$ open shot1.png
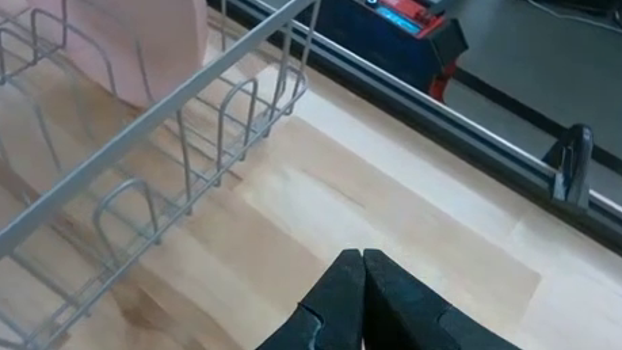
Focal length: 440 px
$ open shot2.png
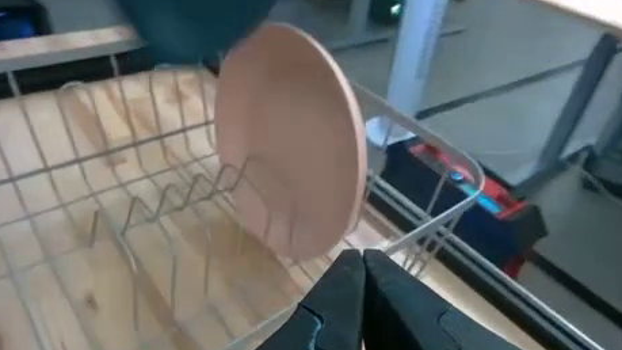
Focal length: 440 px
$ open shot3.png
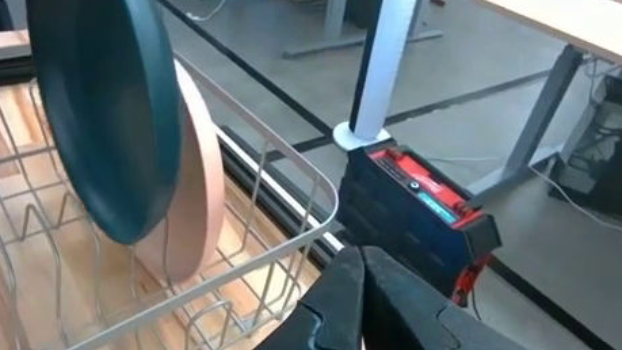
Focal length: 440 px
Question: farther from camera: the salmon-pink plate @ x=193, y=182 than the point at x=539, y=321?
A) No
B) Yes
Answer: A) No

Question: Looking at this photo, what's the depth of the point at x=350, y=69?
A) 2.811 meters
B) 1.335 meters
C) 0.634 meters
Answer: A) 2.811 meters

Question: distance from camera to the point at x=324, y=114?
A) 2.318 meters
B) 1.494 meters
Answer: A) 2.318 meters

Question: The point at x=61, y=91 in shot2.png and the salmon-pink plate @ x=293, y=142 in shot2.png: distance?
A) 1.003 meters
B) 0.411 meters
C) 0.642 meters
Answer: B) 0.411 meters

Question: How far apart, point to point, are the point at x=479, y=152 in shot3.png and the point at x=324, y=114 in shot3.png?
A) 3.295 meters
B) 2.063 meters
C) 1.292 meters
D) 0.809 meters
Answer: D) 0.809 meters

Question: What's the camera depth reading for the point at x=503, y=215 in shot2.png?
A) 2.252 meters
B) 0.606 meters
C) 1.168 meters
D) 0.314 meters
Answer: C) 1.168 meters

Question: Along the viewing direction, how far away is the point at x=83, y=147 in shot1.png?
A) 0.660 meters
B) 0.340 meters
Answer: B) 0.340 meters

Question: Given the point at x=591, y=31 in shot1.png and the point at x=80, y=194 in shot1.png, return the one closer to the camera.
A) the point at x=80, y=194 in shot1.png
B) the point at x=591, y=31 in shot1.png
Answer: A) the point at x=80, y=194 in shot1.png

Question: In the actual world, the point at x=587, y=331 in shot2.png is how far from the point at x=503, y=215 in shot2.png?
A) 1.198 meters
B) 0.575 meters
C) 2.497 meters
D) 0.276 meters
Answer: B) 0.575 meters

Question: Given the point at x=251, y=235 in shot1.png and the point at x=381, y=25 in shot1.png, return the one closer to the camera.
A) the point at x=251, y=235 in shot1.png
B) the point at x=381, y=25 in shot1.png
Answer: A) the point at x=251, y=235 in shot1.png

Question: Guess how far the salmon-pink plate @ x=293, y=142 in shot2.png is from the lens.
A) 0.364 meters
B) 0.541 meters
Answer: A) 0.364 meters

